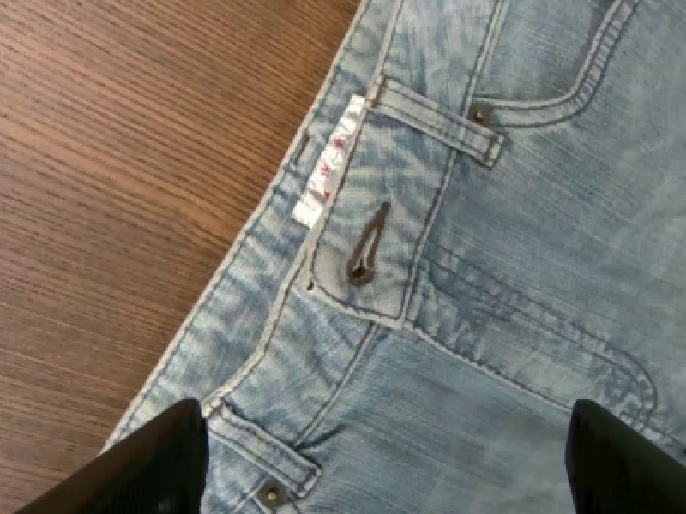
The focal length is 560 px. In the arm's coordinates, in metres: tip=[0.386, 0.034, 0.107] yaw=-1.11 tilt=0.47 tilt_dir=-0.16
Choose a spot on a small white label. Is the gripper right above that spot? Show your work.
Small white label: at (324, 179)
Spot straight below the gripper: (302, 298)
Offset right in the picture ≈ 0.008 m
Offset up in the picture ≈ 0.044 m
Picture right, in the arm's axes = (cos(yaw), sin(yaw)) = (cos(-1.11), sin(-1.11)) = (0.445, -0.896)
Picture up, in the arm's axes = (-sin(yaw), cos(yaw)) = (0.896, 0.445)
Move = offset right × picture right + offset up × picture up = 0.008 × (0.445, -0.896) + 0.044 × (0.896, 0.445) = (0.043, 0.012) m
Target = tip + move = (0.386, 0.034) + (0.043, 0.012) = (0.429, 0.046) m
Distance to move = √(0.043² + 0.012²) = 0.045 m
Lined up (within 0.02 m)? 0.045 ≥ 0.02, so no
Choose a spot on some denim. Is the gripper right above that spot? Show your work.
Denim: at (643, 158)
Spot straight below the gripper: (302, 298)
Offset right in the picture ≈ 0.146 m
Offset up in the picture ≈ 0.055 m
Picture right, in the arm's axes = (cos(yaw), sin(yaw)) = (cos(-1.11), sin(-1.11)) = (0.445, -0.896)
Picture up, in the arm's axes = (-sin(yaw), cos(yaw)) = (0.896, 0.445)
Move = offset right × picture right + offset up × picture up = 0.146 × (0.445, -0.896) + 0.055 × (0.896, 0.445) = (0.114, -0.106) m
Target = tip + move = (0.386, 0.034) + (0.114, -0.106) = (0.500, -0.072) m
Distance to move = √(0.114² + (-0.106)²) = 0.156 m
Lined up (within 0.02 m)? 0.156 ≥ 0.02, so no
